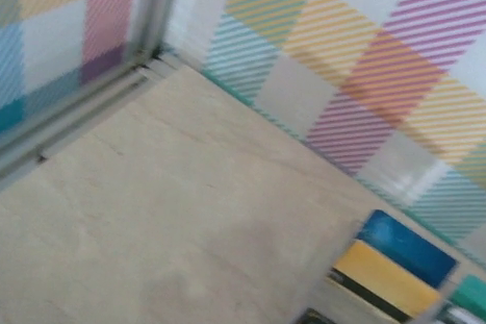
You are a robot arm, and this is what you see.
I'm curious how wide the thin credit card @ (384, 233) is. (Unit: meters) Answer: That'd be about 0.029 meters.
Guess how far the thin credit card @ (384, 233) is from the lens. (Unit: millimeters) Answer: Somewhere near 346 millimeters.
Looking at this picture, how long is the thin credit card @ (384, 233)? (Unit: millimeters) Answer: 84 millimeters.
